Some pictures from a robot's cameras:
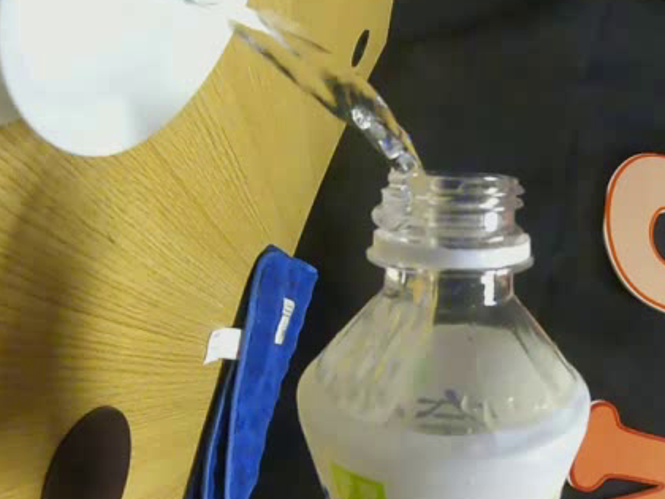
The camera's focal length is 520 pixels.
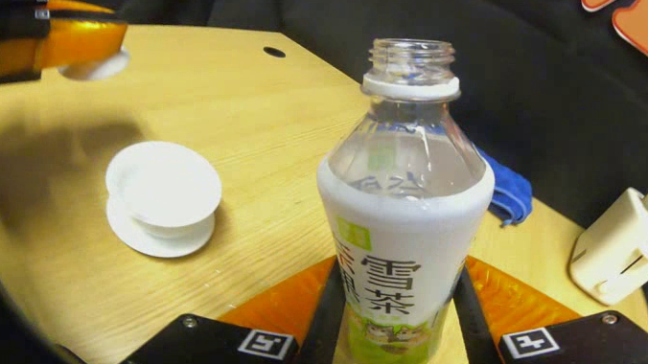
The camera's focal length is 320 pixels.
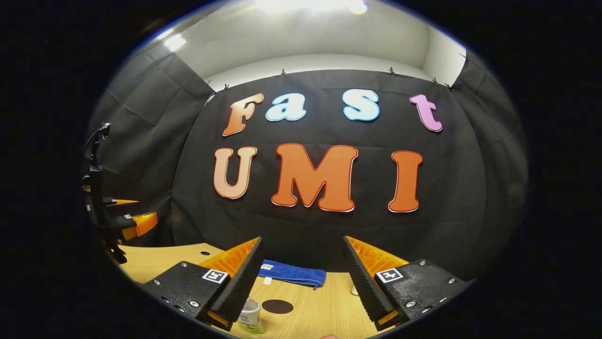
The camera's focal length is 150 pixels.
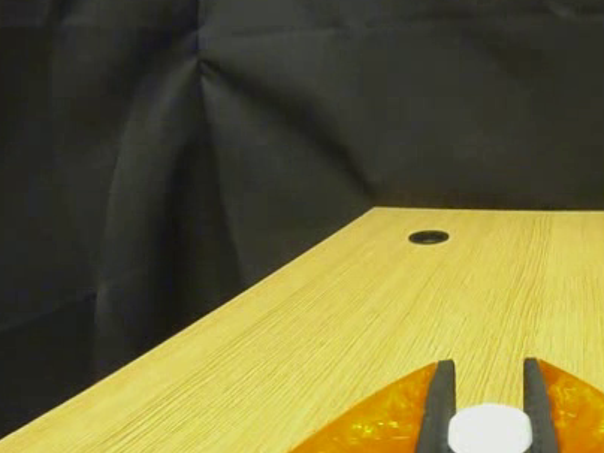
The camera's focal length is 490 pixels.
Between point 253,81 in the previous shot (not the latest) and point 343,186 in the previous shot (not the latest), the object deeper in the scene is point 253,81 in the previous shot (not the latest).
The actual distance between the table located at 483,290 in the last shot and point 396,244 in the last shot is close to 18.9 centimetres.
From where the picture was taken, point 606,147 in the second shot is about 36.8 centimetres away.
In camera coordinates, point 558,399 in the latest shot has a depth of 11.0 centimetres.
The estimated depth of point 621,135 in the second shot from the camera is 33.8 centimetres.
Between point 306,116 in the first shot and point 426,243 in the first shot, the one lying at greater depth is point 306,116 in the first shot.
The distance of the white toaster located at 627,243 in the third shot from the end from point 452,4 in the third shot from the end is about 54.9 centimetres.
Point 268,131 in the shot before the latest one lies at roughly 78.9 centimetres from the camera.
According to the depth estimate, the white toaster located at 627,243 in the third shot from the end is 25.4 centimetres from the camera.
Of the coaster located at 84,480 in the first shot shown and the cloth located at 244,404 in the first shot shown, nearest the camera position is the coaster.
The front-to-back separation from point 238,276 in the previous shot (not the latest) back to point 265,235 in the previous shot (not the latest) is 58.5 centimetres.
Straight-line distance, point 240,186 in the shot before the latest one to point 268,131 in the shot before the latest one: 36.4 centimetres.
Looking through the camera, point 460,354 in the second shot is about 20.4 centimetres away.
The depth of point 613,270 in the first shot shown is 57.9 centimetres.
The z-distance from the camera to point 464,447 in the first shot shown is 6.9 centimetres.
